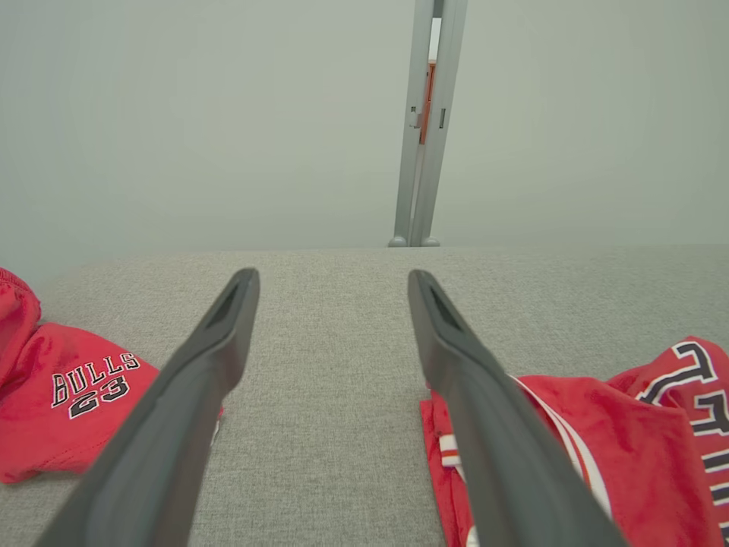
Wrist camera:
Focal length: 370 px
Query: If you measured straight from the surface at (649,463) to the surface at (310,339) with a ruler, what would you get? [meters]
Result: approximately 0.226 meters
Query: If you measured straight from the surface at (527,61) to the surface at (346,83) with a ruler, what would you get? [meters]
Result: approximately 0.311 meters
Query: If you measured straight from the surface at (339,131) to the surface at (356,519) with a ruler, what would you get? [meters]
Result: approximately 0.619 meters
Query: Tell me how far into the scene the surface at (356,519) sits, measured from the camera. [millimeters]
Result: approximately 205 millimeters
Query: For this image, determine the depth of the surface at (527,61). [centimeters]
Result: approximately 64.8 centimeters
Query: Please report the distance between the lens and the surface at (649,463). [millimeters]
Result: approximately 204 millimeters
